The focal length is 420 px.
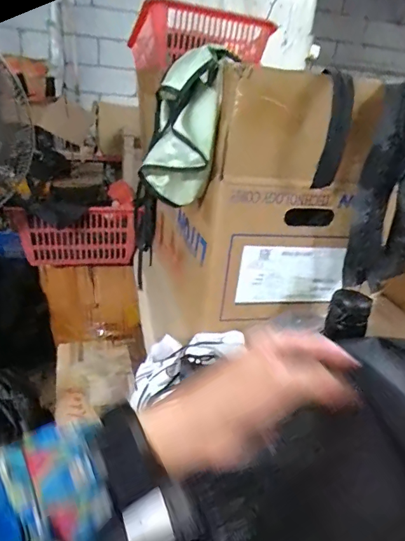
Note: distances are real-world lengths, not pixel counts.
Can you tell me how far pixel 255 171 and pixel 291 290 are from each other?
210 millimetres

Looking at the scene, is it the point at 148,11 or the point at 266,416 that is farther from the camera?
the point at 148,11

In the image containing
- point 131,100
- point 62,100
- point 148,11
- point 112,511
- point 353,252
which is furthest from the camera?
point 131,100

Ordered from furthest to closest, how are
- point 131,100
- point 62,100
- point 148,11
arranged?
point 131,100 > point 62,100 > point 148,11

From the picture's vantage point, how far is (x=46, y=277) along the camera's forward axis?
120.3 centimetres

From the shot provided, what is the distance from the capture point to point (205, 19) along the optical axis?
113.1cm

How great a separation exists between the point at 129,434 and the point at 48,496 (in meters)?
0.058

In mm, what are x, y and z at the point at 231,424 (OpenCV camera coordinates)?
(18, 100, 271)

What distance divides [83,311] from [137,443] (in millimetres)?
1154

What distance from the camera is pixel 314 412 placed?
263mm

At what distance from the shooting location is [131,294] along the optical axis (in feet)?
4.406

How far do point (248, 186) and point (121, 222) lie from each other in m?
0.547

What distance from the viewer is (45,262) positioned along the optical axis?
3.708 ft

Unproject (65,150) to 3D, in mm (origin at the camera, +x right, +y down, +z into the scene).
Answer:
(-770, -675, 2352)

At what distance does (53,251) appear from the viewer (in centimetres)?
109.6

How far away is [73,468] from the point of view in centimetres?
26.4

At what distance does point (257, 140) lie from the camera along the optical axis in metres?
0.588

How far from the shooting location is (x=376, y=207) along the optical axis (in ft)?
2.042

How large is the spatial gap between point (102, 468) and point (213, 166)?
1.433 feet

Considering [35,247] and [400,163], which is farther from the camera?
[35,247]

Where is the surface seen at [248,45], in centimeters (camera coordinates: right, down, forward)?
(13.3, -64.4, 119.7)

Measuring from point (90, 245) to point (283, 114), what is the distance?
0.691m

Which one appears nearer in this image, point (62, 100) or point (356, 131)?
point (356, 131)
